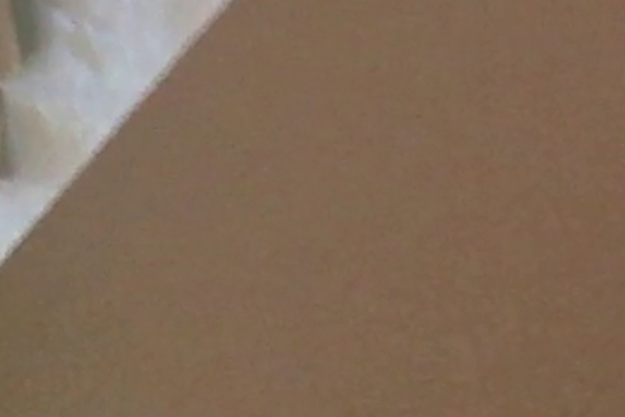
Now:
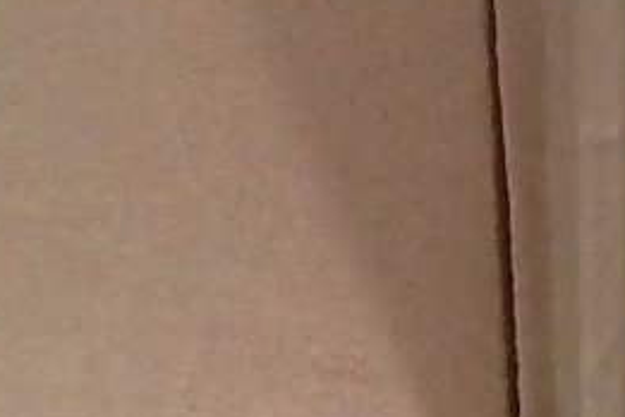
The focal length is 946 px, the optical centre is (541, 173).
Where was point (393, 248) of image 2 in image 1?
out of view
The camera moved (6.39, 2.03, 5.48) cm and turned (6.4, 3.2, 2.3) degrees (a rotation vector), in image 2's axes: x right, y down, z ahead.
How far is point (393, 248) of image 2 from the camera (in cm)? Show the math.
Same point in image 1: out of view, so can't triangulate
Depth ≈ 10.3 cm
